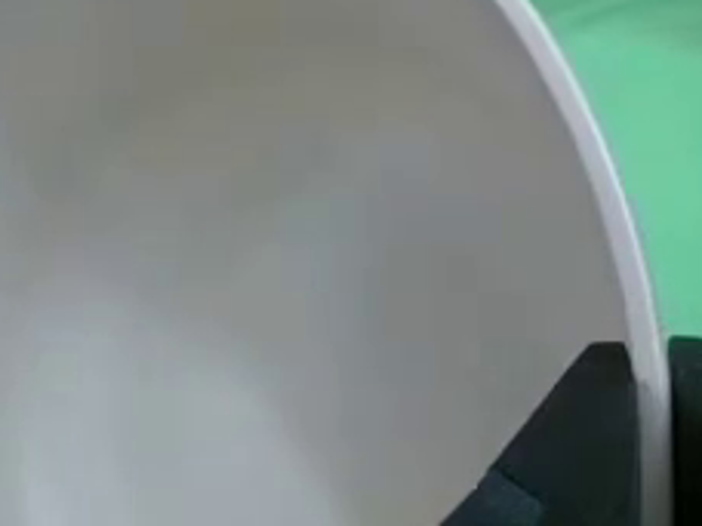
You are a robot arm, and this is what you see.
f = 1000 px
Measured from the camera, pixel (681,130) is 11 in away.
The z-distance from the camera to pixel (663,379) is 3 in.
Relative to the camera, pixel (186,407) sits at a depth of 8 in.
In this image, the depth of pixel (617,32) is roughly 11 in.
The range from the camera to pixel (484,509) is 3 in.
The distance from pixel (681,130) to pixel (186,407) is 6 in.
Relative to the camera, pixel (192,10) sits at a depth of 7 in.
